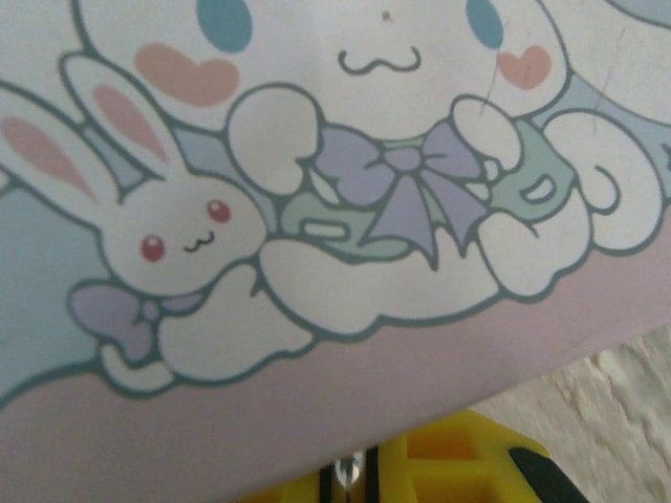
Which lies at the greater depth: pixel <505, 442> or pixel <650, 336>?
pixel <650, 336>
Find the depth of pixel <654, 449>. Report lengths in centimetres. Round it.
15 cm
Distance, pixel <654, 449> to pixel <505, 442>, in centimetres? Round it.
13 cm
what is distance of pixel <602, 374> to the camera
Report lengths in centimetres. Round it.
15 cm
